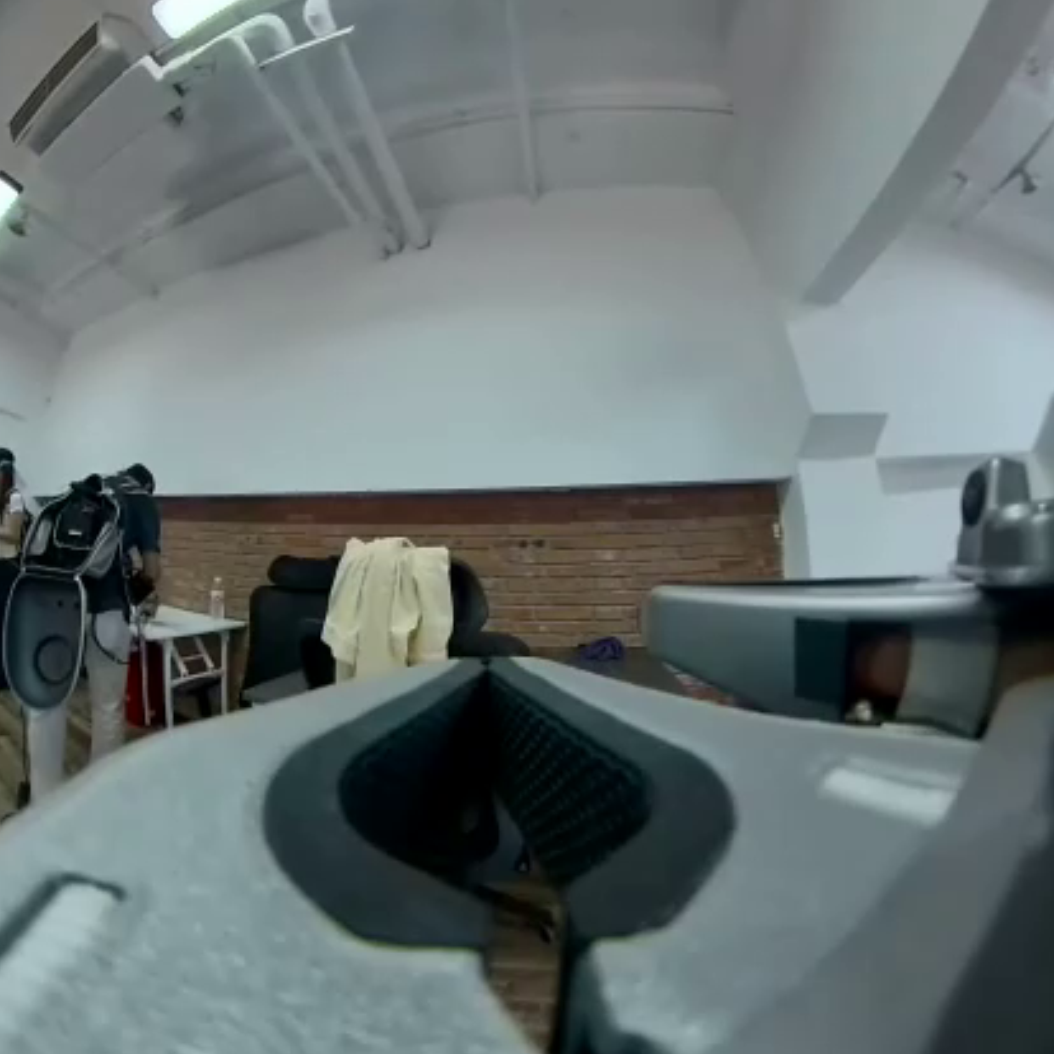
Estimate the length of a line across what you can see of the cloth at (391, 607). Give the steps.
Real span ≈ 21.7 cm
Endpoints: (330, 612), (452, 603)
Span in the image = √((452 - 330)² + (612 - 603)²) = 122 px
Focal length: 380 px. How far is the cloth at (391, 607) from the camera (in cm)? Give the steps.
Depth = focal length · real span / span in the image = 380 · 21.7 / 122 = 67.6 cm
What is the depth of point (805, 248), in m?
1.191
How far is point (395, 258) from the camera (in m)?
1.987
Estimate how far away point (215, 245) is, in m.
2.095
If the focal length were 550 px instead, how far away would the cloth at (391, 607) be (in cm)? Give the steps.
Depth = focal length · real span / span in the image = 550 · 21.7 / 122 = 97.8 cm
